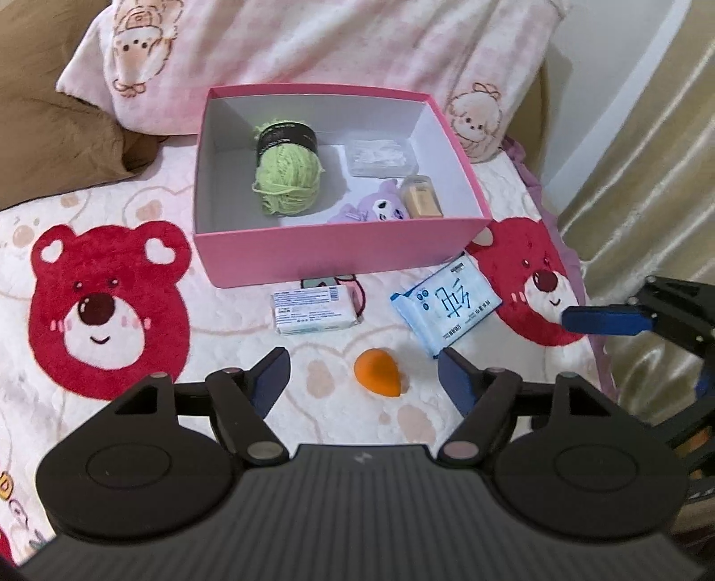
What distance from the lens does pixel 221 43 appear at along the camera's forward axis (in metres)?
0.286

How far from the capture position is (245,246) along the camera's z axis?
0.270 m

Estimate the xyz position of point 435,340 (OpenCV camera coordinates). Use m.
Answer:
(0.082, 0.062, 0.350)

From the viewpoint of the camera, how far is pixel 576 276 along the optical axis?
1.479 ft

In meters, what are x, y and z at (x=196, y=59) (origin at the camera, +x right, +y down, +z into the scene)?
(-0.187, -0.256, 0.286)

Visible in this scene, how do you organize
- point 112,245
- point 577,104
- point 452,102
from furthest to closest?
point 577,104 > point 452,102 > point 112,245

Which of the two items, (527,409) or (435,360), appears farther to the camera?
(435,360)

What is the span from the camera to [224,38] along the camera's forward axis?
281 millimetres

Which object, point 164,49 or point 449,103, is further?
point 449,103

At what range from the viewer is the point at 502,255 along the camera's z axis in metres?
0.428

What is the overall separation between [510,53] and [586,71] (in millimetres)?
472

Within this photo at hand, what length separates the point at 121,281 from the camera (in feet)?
0.978

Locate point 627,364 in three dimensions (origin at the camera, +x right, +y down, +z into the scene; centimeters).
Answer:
(62.7, 19.0, 57.8)

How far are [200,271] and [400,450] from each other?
33.3 centimetres

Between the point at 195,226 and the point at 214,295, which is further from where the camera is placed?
the point at 214,295

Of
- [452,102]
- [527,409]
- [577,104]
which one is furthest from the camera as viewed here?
[577,104]

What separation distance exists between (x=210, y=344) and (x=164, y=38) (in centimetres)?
34.5

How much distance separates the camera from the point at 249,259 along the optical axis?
29.5cm

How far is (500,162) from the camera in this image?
0.509 meters

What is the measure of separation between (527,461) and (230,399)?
0.240 ft

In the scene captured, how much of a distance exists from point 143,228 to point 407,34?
1.346 feet

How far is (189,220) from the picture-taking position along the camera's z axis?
1.141 feet

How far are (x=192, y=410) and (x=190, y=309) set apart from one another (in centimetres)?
26.0
